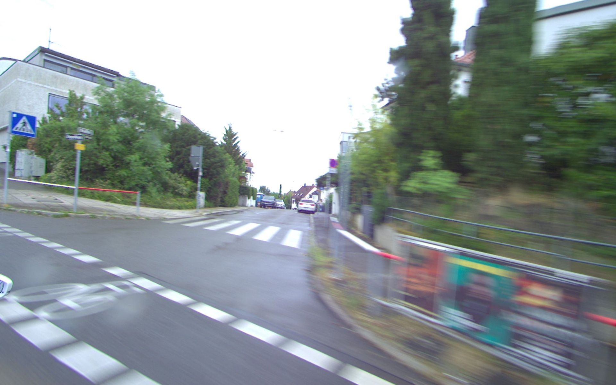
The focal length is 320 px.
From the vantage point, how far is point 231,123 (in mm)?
46122

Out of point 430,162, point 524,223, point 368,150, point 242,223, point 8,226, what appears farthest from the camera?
point 242,223

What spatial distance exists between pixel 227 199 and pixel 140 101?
11.7m

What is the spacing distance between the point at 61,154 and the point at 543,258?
61.3ft

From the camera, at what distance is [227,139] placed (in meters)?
45.3

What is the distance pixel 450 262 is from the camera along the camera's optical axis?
3447 mm

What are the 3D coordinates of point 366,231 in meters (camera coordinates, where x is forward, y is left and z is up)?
(11.78, -2.11, -1.07)

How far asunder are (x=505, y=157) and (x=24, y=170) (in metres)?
24.6

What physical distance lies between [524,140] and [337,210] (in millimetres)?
18607

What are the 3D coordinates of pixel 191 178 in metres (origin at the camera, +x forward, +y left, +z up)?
(26.55, 9.90, 1.81)

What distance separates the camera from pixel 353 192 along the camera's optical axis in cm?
1661

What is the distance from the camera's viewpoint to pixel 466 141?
802cm

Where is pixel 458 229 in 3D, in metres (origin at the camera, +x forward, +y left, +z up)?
(5.67, -2.66, -0.50)

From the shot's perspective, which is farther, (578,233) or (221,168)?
(221,168)

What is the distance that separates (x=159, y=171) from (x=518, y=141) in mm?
17161

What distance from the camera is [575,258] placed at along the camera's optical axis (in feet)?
14.4

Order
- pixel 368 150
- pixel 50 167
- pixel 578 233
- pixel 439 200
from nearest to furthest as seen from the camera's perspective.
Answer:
pixel 578 233
pixel 439 200
pixel 368 150
pixel 50 167

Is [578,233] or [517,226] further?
[517,226]

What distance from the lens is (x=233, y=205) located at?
29353 millimetres

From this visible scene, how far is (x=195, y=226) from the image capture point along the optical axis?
12.1 meters

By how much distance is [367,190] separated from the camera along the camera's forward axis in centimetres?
1281

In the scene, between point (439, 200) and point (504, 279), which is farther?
point (439, 200)

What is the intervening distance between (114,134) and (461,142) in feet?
52.6
